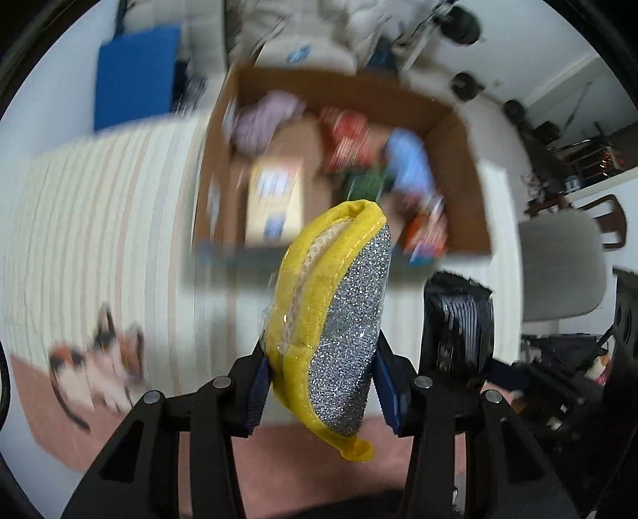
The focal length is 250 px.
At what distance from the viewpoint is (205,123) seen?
32.1 centimetres

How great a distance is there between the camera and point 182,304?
11.25 inches

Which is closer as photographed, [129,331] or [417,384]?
[417,384]

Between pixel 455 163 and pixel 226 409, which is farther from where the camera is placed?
pixel 455 163

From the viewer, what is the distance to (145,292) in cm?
27.4

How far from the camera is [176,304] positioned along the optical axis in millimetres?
284

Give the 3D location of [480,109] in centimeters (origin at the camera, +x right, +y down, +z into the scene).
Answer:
(142.7, -143.4, 149.9)

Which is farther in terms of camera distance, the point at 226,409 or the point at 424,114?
the point at 424,114

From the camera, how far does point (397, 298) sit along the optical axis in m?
0.356

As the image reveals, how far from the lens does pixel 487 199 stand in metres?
0.438

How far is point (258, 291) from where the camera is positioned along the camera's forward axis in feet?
1.025

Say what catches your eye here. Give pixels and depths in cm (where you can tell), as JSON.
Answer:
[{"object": "grey chair", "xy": [562, 264]}, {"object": "open cardboard box", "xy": [459, 132], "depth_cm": 28.5}, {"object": "striped cloth", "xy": [100, 224]}, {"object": "yellow-edged silver scouring sponge", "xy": [339, 319], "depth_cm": 9.0}]

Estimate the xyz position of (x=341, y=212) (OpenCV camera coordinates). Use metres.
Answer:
(0.009, -0.025, 0.105)

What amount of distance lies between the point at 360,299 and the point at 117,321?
35.3cm

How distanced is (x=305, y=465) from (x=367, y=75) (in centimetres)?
58.6

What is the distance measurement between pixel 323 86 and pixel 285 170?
15.9 centimetres

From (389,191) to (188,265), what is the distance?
0.981 feet

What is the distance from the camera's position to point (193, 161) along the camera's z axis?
1.020 ft
